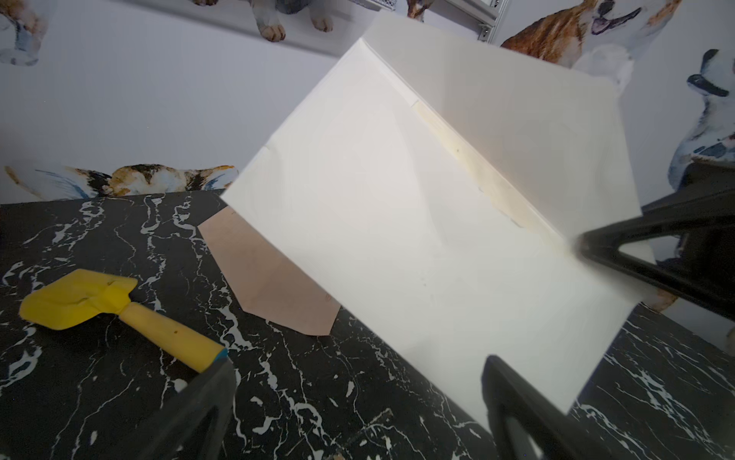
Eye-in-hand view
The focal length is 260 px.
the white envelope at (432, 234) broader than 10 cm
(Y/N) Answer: Y
